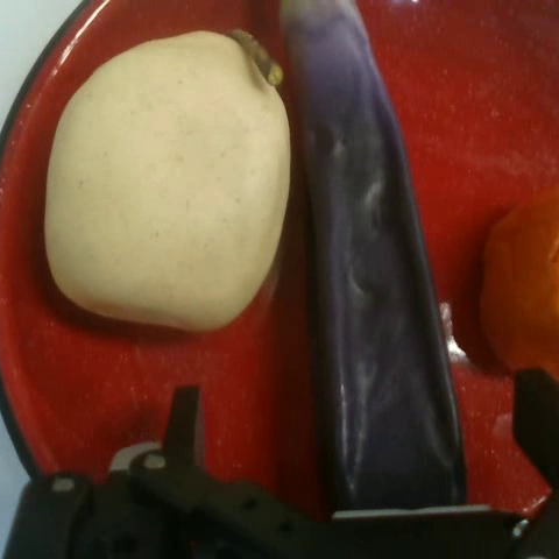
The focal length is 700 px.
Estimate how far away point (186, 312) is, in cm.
18.3
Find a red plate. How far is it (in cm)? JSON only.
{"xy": [551, 83], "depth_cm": 24.3}
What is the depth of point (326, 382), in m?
0.20
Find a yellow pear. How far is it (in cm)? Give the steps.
Position in the image: (168, 176)
Endpoints: (167, 37), (167, 326)
Span in pixels = 326 - 37 = 289 px
True span ≈ 7.9 cm
Distance from the camera = focal length × true span / span in pixels = 700 × 7.9 / 289 = 19.1 cm
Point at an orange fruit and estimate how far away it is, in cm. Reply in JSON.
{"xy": [546, 280], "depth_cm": 18.9}
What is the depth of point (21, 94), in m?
0.21
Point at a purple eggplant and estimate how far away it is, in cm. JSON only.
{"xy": [376, 291], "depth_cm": 19.6}
